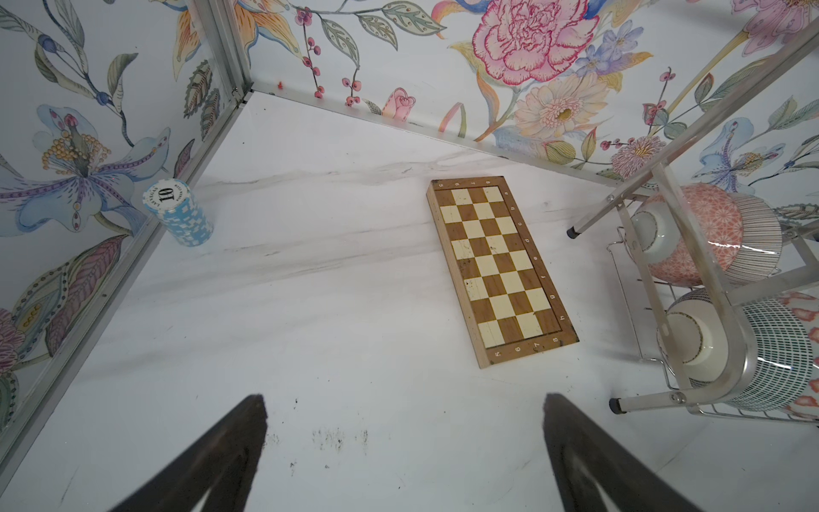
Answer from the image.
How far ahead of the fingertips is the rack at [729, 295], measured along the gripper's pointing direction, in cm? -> 13.6 centimeters along the approach axis.
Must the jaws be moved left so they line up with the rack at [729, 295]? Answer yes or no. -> no
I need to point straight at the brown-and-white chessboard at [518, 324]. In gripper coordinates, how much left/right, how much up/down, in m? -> Move the gripper 0.135 meters to the right and 0.136 meters down.
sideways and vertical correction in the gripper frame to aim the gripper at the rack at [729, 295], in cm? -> The sideways and vertical offset from the gripper's axis to the rack at [729, 295] is 27.8 centimeters to the right and 5.6 centimeters down.
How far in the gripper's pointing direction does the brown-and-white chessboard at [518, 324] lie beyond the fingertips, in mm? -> 198 millimeters.
